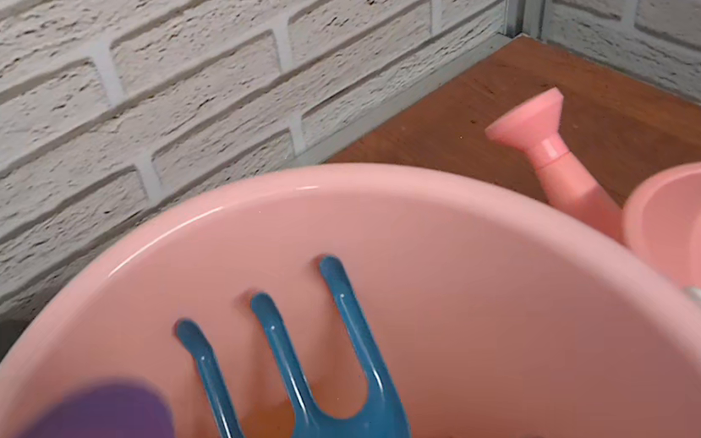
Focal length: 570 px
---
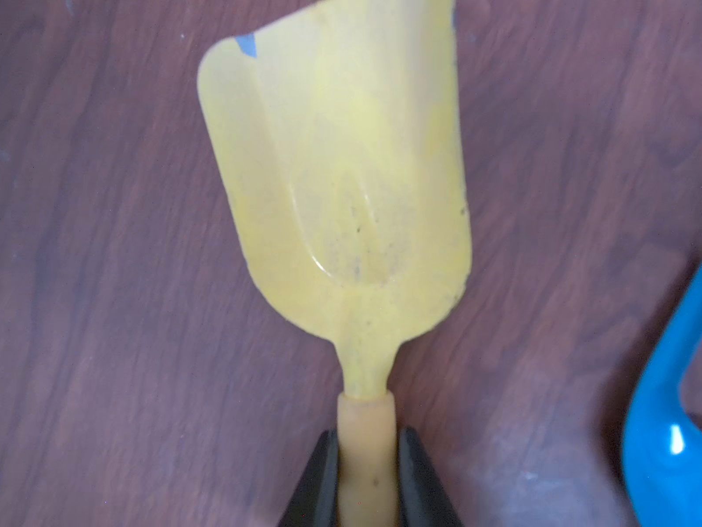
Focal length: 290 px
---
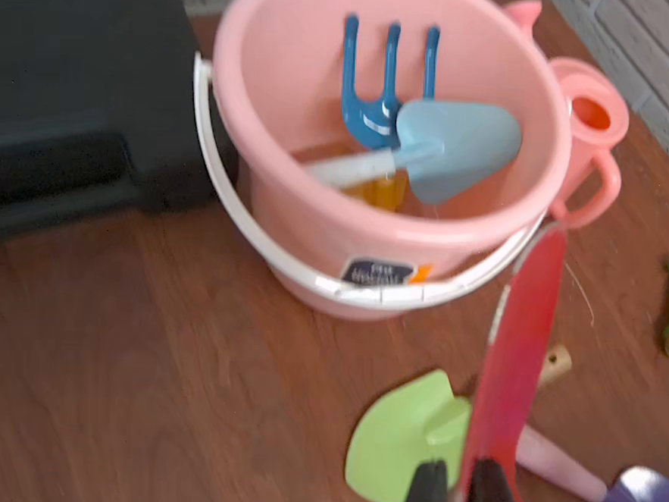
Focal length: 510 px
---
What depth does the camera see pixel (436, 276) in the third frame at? 33.1 cm.
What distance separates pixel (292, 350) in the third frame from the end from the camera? 23.7 cm.
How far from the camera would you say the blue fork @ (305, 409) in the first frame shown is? 23.4 cm.
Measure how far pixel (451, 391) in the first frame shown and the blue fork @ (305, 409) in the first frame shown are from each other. 5.8 cm.
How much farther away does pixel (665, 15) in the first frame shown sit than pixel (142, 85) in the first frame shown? 15.1 cm.
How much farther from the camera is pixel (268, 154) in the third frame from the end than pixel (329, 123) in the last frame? 6.6 cm.
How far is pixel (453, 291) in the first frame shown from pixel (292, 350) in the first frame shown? 6.7 cm.
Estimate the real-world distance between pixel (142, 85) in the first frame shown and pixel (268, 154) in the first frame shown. 14.5 cm.
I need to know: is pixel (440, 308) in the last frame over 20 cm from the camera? Yes.
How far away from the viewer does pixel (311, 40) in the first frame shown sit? 47.1 cm.
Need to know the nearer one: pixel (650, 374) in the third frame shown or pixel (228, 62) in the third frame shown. Pixel (228, 62) in the third frame shown.
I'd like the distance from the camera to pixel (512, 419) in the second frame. 8.5 cm.
